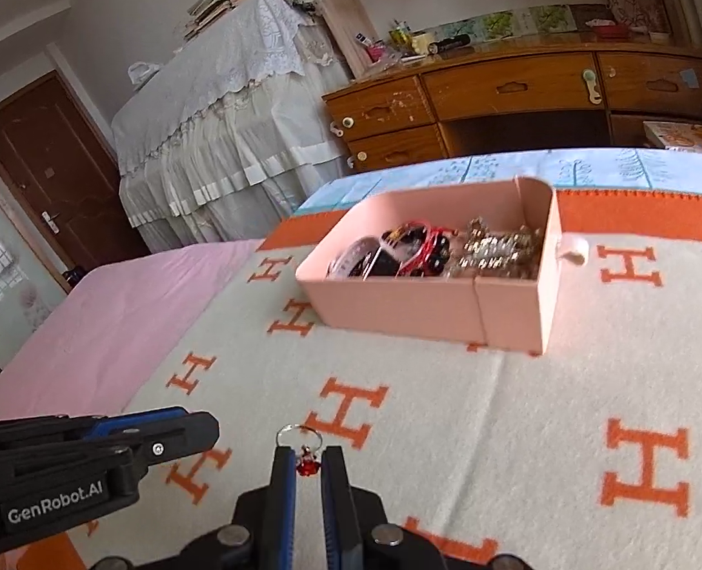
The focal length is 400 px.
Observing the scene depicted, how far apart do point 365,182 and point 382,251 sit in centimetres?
28.6

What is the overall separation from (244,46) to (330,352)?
141.1 cm

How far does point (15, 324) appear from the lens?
5.994ft

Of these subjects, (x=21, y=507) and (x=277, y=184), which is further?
(x=277, y=184)

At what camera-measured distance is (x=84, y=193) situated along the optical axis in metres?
2.66

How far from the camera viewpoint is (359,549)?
68mm

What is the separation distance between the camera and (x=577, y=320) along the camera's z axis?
21.0 centimetres

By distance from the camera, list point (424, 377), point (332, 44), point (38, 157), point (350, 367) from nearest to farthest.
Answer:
point (424, 377), point (350, 367), point (332, 44), point (38, 157)

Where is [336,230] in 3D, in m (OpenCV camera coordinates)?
(-0.011, -0.046, 0.327)

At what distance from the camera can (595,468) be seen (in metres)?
0.14

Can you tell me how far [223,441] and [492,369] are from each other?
0.18 metres

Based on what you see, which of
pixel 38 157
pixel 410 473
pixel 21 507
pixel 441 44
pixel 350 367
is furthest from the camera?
pixel 38 157

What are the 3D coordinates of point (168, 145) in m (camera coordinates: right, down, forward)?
(-0.825, -0.693, 1.644)

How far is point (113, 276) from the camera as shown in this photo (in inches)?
51.48

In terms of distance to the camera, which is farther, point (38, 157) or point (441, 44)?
point (38, 157)

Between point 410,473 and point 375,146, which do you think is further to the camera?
point 375,146

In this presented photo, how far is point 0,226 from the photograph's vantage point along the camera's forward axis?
5.710 feet

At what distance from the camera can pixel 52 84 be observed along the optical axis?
2259mm

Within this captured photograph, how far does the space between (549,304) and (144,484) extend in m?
0.30

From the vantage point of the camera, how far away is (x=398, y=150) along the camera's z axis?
120.7 cm

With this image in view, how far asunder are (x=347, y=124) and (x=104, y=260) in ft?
8.44

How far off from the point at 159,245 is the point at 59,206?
1268 mm

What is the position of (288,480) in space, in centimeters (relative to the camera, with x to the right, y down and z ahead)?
(-1.5, 5.0, 9.1)
